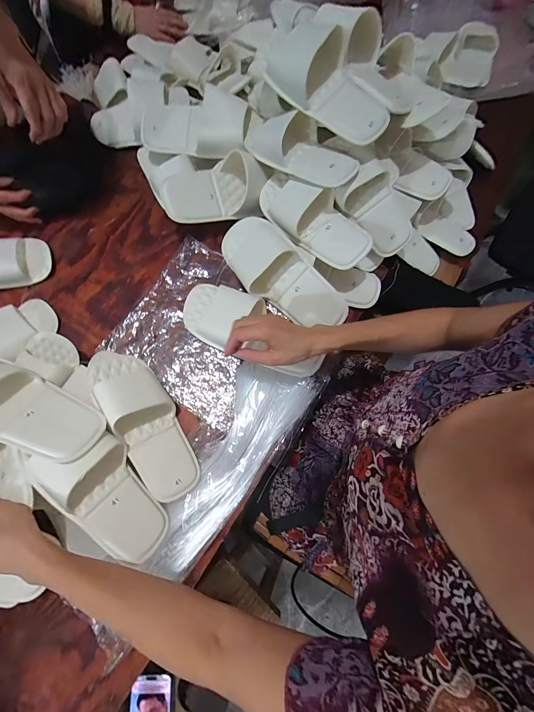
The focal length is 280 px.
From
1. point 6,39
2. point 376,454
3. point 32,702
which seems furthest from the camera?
point 6,39

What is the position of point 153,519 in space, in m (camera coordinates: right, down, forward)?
(-0.169, 0.241, 0.395)

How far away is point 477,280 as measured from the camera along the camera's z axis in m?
1.419

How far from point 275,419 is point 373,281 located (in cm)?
33.0

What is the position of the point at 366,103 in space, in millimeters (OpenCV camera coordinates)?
(159, -415, 494)

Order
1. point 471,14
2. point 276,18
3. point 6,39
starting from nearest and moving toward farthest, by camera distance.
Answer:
point 6,39 → point 276,18 → point 471,14

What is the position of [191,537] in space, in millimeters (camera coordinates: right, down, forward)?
(-114, 270, 401)

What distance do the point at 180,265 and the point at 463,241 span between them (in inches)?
23.57

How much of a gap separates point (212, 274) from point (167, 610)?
51.7 cm

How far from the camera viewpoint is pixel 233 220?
0.578 meters

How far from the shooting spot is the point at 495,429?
0.195 meters

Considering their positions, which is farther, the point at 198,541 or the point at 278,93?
the point at 278,93

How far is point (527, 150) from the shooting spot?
3.288 ft

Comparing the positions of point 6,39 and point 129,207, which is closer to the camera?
point 6,39

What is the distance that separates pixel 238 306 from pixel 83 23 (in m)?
1.077

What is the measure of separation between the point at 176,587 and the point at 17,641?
0.905 ft

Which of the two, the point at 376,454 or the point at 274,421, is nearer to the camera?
the point at 376,454

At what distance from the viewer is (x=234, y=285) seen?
1.866 feet

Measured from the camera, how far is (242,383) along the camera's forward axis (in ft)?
1.609

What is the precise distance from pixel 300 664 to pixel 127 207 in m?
0.759

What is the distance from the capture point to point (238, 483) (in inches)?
17.25

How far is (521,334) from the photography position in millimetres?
257

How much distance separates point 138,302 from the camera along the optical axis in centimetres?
53.7
